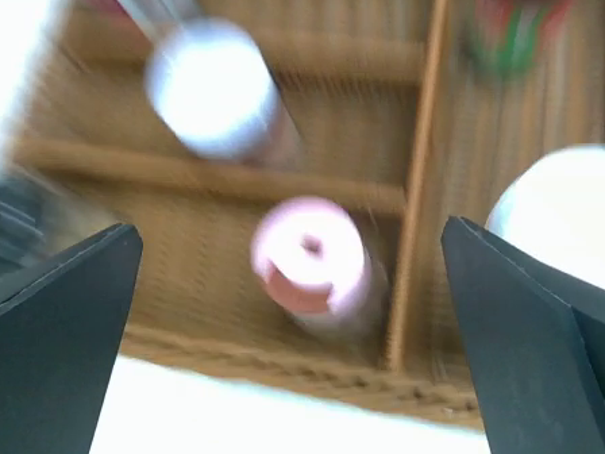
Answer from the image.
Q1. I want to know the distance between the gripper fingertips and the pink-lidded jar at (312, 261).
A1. ~3.0 in

